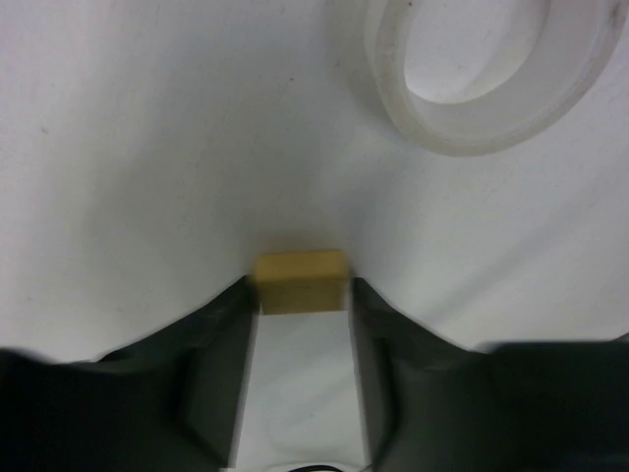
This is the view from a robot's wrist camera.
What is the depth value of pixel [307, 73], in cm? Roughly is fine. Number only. 10
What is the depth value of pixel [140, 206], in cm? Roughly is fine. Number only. 12
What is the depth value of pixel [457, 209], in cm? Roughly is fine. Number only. 13
